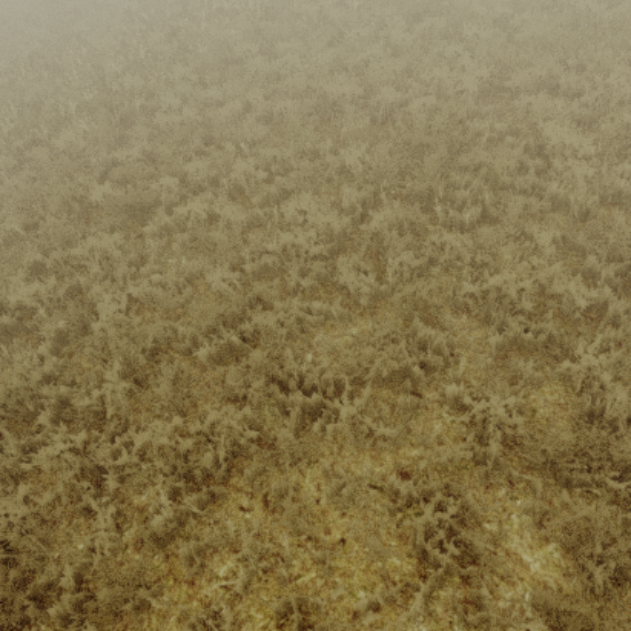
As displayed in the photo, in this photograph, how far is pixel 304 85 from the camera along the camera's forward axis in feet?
27.4

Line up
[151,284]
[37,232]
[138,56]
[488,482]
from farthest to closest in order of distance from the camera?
1. [138,56]
2. [37,232]
3. [151,284]
4. [488,482]

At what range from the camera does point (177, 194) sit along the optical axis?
24.1ft

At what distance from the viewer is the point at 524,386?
4.85 m

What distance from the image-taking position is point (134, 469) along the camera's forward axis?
451 centimetres

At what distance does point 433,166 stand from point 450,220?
72cm

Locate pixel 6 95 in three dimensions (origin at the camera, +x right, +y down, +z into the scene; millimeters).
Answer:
(-6654, -4731, 9583)

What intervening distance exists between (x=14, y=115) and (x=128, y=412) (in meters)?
7.93

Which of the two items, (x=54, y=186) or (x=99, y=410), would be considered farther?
(x=54, y=186)

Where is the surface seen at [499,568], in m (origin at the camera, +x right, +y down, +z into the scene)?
(1.35, 1.84, 4.06)

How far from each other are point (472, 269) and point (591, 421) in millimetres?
1715

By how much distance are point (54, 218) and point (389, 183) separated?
15.8 feet

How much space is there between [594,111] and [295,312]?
5.20 meters

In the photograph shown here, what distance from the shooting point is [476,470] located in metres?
4.13

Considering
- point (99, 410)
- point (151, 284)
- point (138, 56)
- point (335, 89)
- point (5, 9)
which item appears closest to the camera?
point (99, 410)

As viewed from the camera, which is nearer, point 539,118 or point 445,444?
point 445,444

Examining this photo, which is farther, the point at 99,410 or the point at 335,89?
the point at 335,89

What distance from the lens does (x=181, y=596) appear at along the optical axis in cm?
420

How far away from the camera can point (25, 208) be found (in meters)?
7.29

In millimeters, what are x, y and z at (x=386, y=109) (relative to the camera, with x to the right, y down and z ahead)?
(1164, -3468, 7936)

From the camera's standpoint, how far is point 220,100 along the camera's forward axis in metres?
9.08

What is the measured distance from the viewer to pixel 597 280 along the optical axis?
5.45 m

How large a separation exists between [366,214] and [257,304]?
6.45ft
